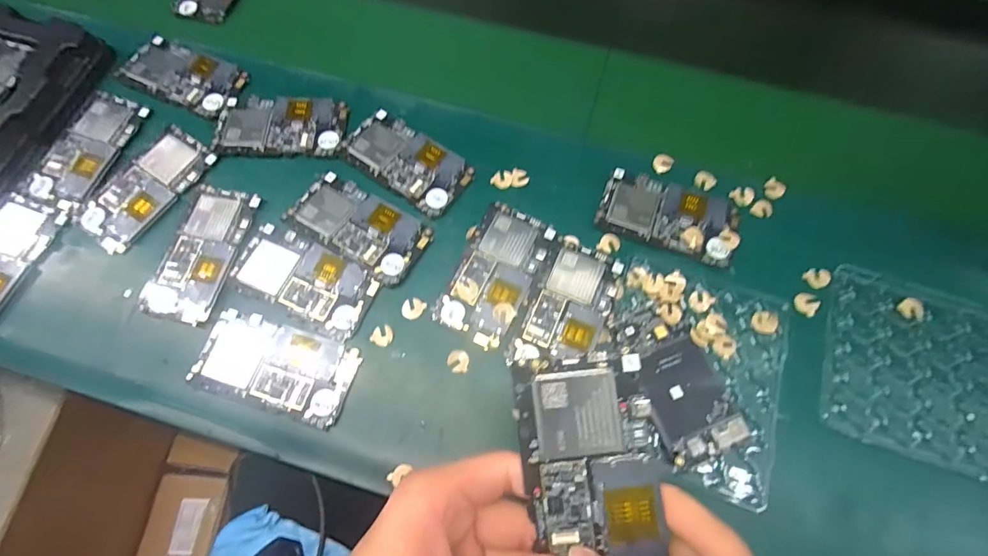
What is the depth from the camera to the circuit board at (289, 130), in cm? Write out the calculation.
Edge pixels: (217, 124), (346, 129)
Actual span across the view ≈ 12.9 cm
Apparent span = √((346 − 217)² + (129 − 124)²) = 129 px
Focal length ≈ 450 px
Depth = focal length × actual span / apparent span = 450 × 12.9 / 129 = 45.0 cm
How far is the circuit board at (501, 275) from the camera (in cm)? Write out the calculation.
Edge pixels: (536, 219), (474, 342)
Actual span across the view ≈ 12.0 cm
Apparent span = √((536 − 474)² + (342 − 219)²) = 138 px
Depth = focal length × actual span / apparent span = 450 × 12.0 / 138 = 39.1 cm
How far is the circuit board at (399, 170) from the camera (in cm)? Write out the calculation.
Edge pixels: (357, 127), (457, 197)
Actual span across the view ≈ 11.8 cm
Apparent span = √((457 − 357)² + (197 − 127)²) = 122 px
Depth = focal length × actual span / apparent span = 450 × 11.8 / 122 = 43.5 cm
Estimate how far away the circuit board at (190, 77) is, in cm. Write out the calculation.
Edge pixels: (134, 53), (238, 96)
Actual span across the view ≈ 11.7 cm
Apparent span = √((238 − 134)² + (96 − 53)²) = 113 px
Depth = focal length × actual span / apparent span = 450 × 11.7 / 113 = 46.6 cm
